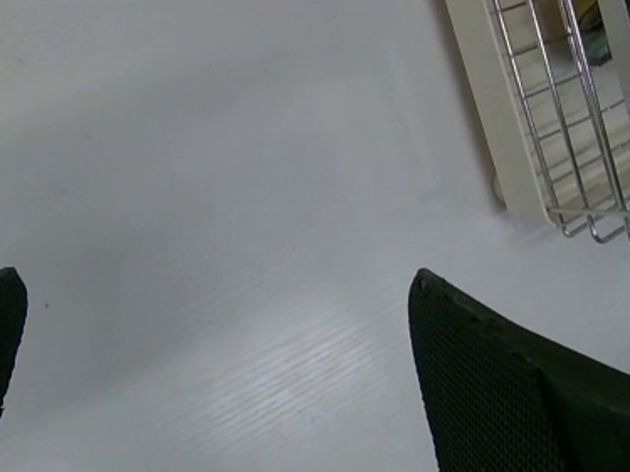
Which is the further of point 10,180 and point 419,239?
point 419,239

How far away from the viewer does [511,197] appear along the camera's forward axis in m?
0.485

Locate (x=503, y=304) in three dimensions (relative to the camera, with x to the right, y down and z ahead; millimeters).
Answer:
(139, 51, 513)

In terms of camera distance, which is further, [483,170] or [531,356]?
[483,170]

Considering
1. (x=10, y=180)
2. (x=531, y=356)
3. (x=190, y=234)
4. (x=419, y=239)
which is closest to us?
(x=531, y=356)

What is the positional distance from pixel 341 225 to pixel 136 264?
0.139 m

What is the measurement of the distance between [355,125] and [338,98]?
0.021 m

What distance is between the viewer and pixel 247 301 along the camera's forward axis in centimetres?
38.9

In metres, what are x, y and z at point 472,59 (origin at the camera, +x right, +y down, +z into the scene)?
(0.108, -0.122, 0.463)

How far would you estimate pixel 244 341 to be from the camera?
15.28 inches

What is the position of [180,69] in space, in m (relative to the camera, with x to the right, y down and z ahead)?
(-0.076, -0.095, 0.367)

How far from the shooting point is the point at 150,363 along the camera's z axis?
1.163ft

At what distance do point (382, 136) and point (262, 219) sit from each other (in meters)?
0.109

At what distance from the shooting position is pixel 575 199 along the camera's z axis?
0.524 meters

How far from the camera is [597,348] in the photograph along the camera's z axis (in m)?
0.577

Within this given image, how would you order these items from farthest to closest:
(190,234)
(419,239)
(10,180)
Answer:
(419,239)
(190,234)
(10,180)

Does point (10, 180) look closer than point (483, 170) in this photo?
Yes

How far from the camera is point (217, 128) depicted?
37.9 cm

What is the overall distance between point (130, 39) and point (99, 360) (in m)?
0.174

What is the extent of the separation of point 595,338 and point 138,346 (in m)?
0.396

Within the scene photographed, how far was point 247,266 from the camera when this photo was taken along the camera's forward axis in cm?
38.9

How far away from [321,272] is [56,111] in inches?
7.37

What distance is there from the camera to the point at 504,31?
46.7cm
